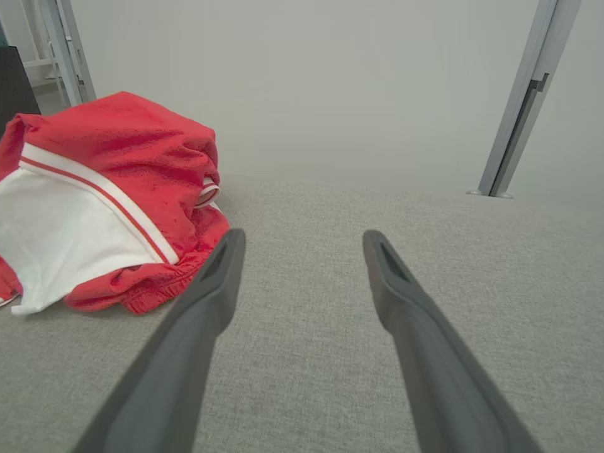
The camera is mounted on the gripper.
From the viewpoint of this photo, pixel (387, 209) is 381 mm away.
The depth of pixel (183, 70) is 706 mm.
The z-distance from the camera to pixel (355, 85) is 644 mm.
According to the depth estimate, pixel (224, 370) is 215 mm from the camera.
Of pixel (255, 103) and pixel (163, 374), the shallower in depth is pixel (163, 374).
